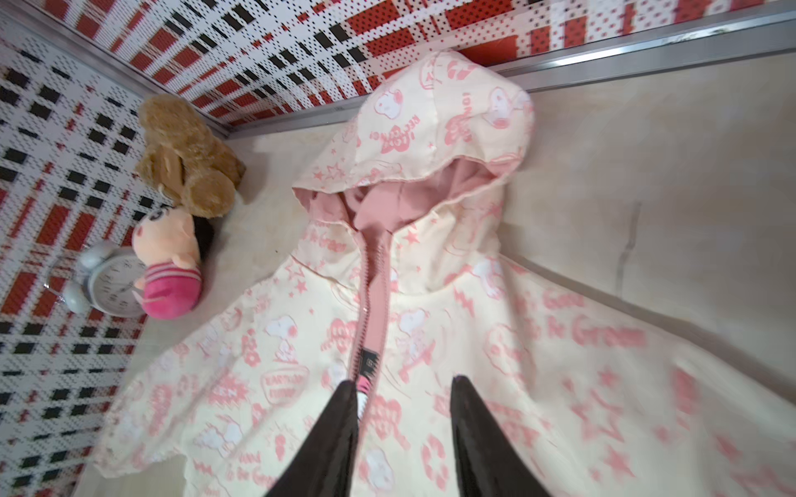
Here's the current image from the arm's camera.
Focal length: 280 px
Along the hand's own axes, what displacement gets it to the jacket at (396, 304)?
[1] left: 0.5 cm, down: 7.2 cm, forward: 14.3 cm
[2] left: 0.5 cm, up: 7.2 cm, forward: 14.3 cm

1

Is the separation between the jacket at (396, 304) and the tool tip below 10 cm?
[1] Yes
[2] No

2

